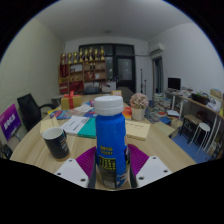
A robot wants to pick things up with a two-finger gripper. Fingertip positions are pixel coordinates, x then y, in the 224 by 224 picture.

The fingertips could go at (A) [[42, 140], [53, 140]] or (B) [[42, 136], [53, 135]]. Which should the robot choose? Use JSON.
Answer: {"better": "A", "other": "finger_hits_object"}

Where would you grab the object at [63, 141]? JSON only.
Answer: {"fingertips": [[44, 143], [65, 135]]}

